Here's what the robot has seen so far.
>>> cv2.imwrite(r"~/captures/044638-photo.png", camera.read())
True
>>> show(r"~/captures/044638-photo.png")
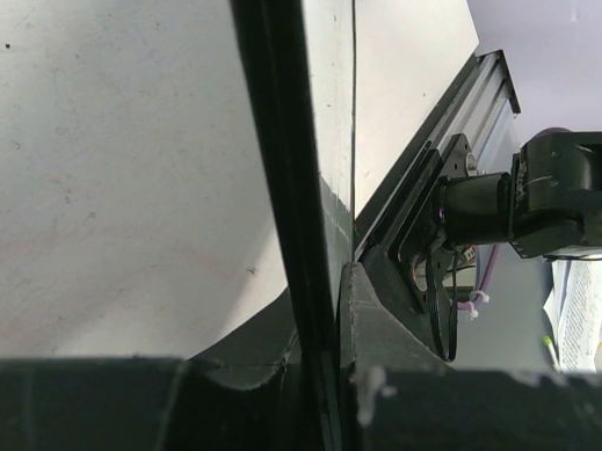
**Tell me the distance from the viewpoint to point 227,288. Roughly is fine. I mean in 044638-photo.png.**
approx. 26 cm

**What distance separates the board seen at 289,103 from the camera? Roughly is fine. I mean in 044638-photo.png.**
approx. 5 cm

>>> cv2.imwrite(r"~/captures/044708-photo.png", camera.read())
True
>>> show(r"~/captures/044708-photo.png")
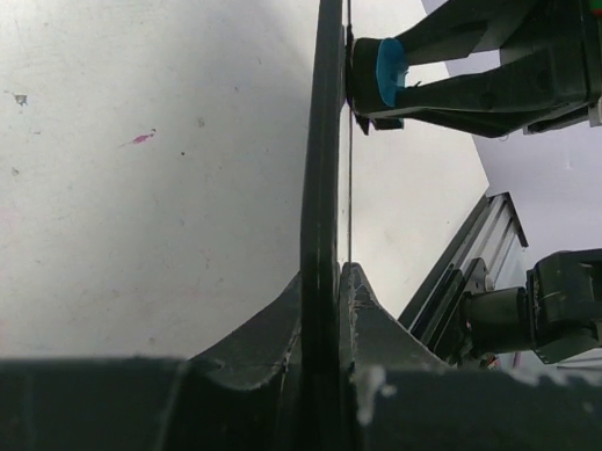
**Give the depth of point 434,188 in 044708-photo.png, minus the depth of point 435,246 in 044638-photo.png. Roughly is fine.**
11 cm

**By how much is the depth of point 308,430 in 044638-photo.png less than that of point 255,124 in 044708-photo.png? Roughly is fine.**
24 cm

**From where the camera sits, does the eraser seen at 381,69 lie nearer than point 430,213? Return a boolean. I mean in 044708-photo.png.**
true

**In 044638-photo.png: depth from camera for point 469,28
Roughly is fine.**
approx. 56 cm

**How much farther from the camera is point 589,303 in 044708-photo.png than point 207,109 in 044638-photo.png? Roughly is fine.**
14 cm

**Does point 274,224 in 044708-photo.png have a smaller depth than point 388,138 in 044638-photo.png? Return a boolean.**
true

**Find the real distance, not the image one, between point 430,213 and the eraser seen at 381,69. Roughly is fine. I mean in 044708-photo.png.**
approx. 29 cm

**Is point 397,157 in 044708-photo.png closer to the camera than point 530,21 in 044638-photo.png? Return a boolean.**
true

